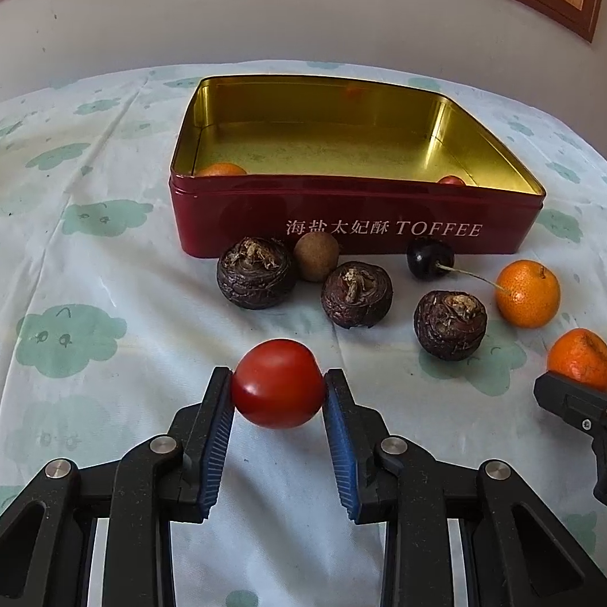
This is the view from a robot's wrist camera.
Q1. Is the brown round fruit @ (x=318, y=248) narrow enough to be grasped by fingers that can open only to 0.47 in? Answer yes or no.
A1. no

Q2. Would carrying the tomato @ (x=276, y=385) to the brown round fruit @ (x=318, y=248) move it farther from the camera or closer to the camera?
A2. farther

Q3. Which direction on screen, down or up, brings the brown round fruit @ (x=318, y=248) to the tomato @ (x=276, y=385)?
A3. down

Q4. Is the tomato @ (x=276, y=385) narrow enough to grasp if the fingers open to 2.4 in? Answer yes or no.
A4. yes

